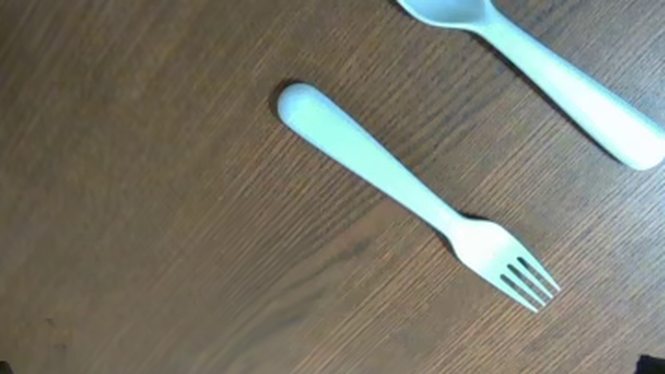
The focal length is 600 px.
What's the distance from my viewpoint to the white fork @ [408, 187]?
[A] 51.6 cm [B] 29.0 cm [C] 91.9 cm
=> B
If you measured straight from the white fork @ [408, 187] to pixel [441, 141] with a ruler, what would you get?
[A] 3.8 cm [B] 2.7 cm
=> B
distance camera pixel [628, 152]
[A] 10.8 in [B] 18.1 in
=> A
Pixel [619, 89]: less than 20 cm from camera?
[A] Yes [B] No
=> B
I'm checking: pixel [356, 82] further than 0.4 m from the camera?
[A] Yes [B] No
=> B
